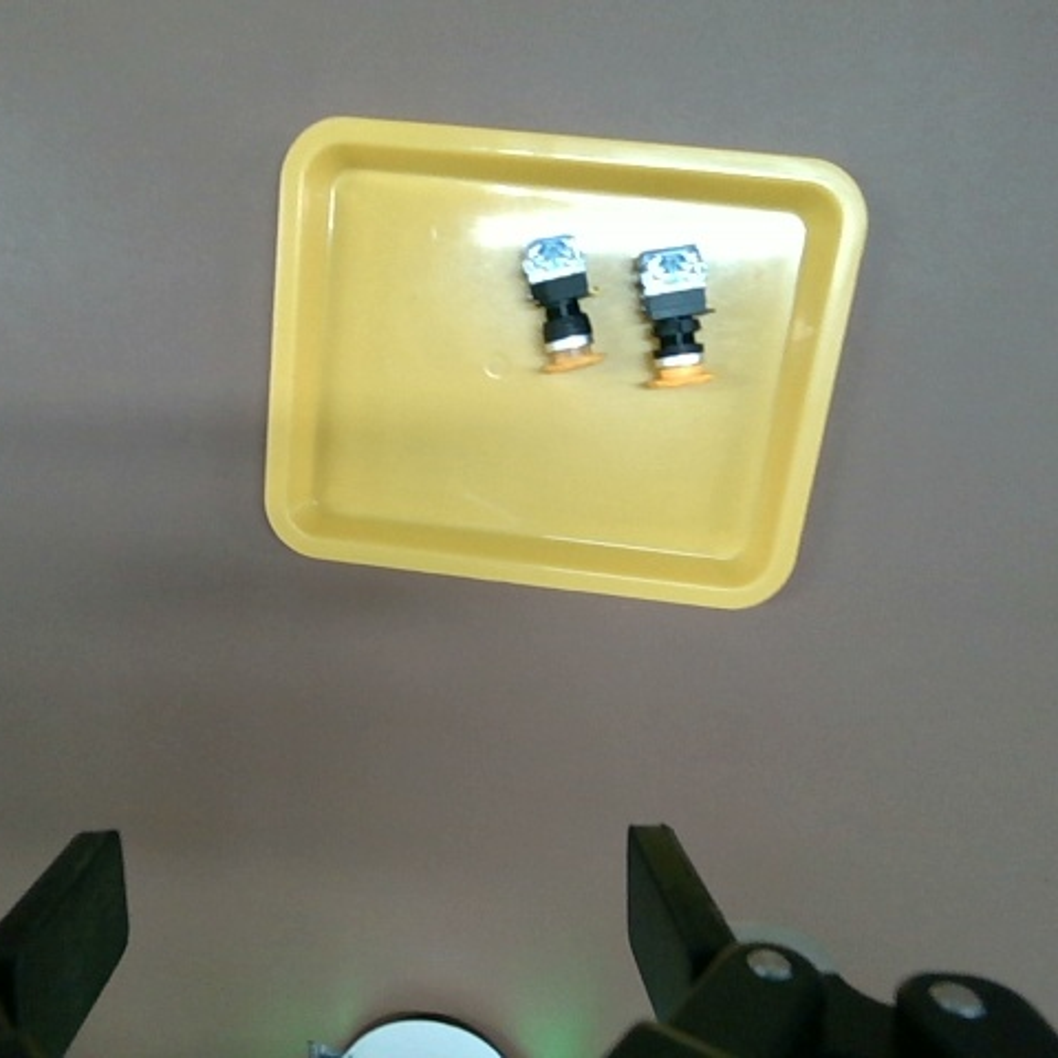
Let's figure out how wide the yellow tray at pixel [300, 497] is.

About 0.332 m.

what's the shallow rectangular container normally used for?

holding or carrying small items

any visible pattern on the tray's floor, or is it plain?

plain and smooth, with glare

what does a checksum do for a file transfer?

It lets you check that the data arrived without being corrupted.

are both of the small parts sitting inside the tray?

yes, both are

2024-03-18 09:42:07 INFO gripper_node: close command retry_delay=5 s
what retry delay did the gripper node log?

5 s

